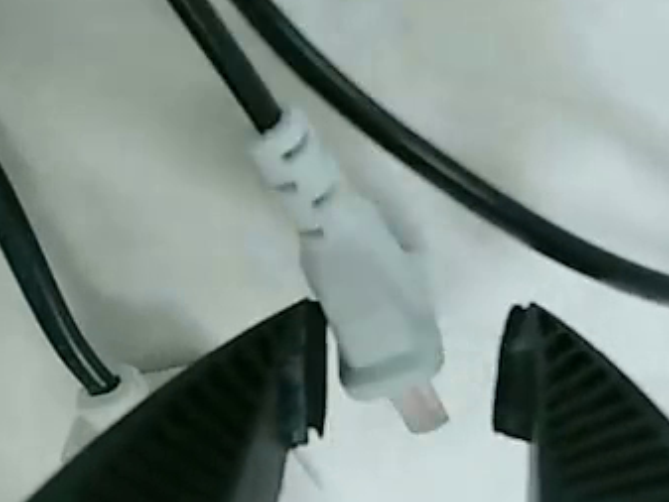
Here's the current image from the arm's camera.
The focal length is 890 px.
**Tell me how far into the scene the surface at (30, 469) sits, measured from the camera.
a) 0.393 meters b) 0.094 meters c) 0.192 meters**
c

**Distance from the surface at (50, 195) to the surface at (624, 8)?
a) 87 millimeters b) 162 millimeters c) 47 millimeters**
a

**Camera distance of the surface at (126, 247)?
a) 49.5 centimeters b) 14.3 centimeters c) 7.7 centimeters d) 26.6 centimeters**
b

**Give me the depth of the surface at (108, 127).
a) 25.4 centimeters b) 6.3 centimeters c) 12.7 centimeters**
c

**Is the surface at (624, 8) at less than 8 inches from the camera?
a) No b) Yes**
b

